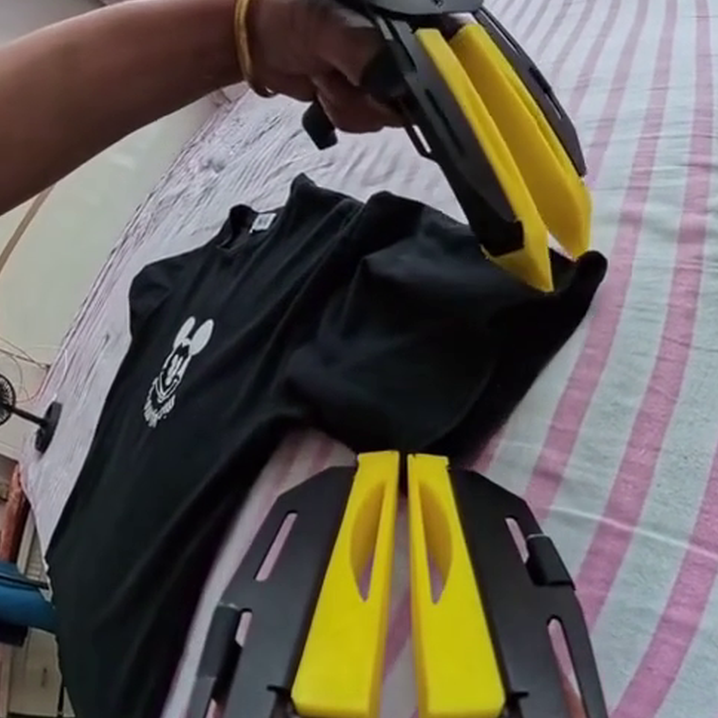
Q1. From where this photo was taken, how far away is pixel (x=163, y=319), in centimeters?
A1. It's 78.8 cm away.

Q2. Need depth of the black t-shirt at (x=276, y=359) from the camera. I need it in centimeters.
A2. Looks like 41.1 cm.

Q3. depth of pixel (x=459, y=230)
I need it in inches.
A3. Approximately 12.2 in.

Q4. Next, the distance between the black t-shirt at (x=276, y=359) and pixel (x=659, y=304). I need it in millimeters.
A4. roughly 328 mm

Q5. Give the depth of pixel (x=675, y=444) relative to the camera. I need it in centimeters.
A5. 15.2 cm or so.

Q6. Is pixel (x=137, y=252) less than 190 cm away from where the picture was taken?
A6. yes

